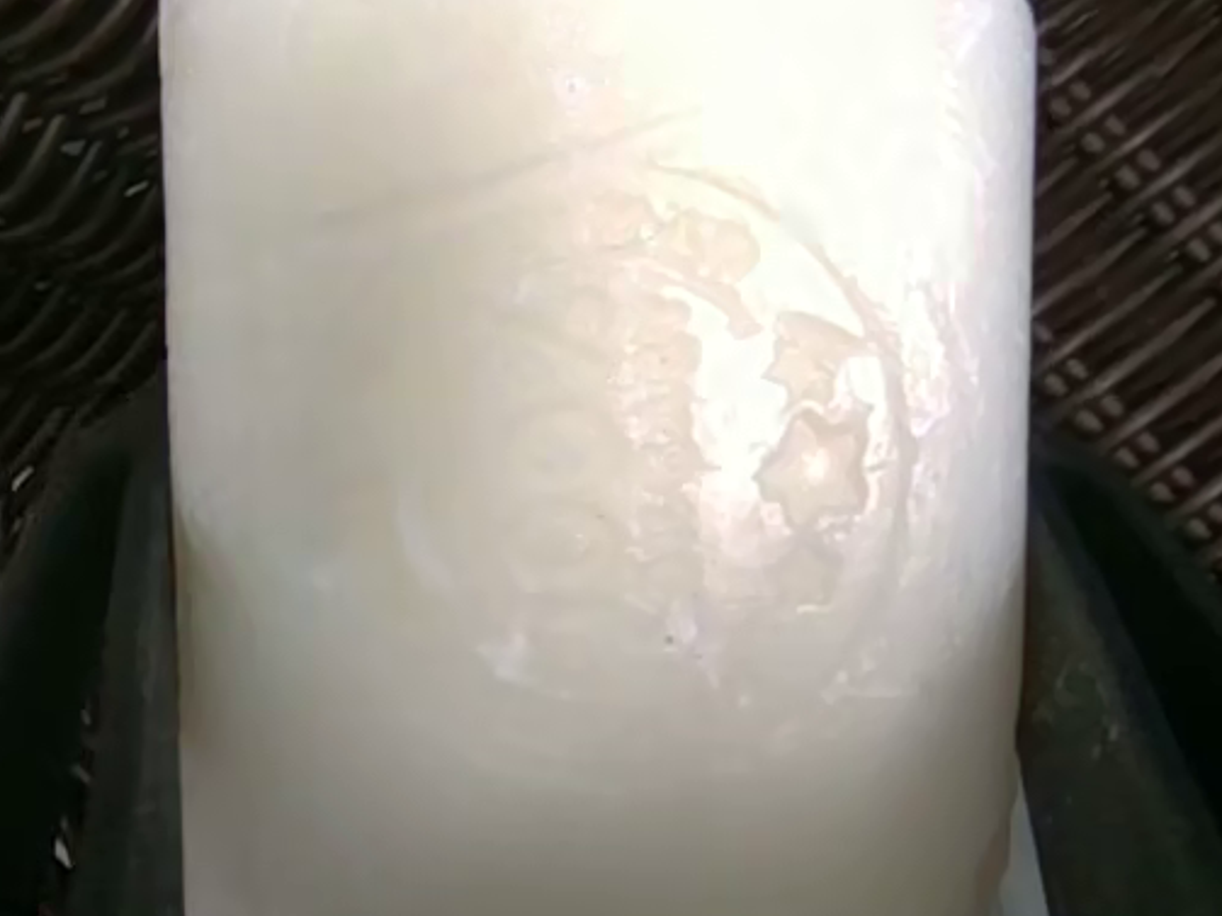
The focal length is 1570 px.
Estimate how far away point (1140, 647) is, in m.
0.106
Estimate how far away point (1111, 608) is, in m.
0.106
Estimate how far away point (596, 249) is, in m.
0.108
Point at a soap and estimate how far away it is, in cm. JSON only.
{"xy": [593, 74], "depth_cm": 10.7}
